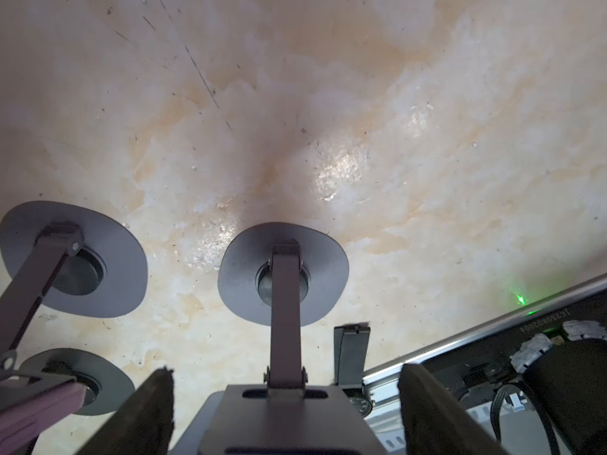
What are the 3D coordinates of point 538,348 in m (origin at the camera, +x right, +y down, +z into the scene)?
(0.163, 0.078, 0.222)

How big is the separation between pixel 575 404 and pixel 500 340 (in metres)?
0.052

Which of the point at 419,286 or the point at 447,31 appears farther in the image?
the point at 419,286

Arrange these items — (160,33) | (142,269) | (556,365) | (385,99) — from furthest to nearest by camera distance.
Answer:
(556,365) > (142,269) > (385,99) > (160,33)

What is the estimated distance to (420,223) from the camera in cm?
18.4

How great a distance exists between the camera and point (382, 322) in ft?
0.749

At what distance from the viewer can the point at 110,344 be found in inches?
8.58

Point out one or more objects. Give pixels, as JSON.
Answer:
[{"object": "phone", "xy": [187, 445]}]

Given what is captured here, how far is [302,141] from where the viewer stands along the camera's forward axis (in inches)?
5.94

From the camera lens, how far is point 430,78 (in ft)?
0.462

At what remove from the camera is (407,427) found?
9.4cm

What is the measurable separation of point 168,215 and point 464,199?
168mm

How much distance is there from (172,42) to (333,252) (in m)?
0.132

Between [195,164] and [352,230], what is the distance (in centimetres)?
9.5

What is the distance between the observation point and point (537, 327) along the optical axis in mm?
223

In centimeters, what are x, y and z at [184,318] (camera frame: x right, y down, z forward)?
(-8.3, 5.9, 21.0)

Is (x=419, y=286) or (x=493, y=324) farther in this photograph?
(x=493, y=324)

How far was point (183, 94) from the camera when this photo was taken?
13.3 cm
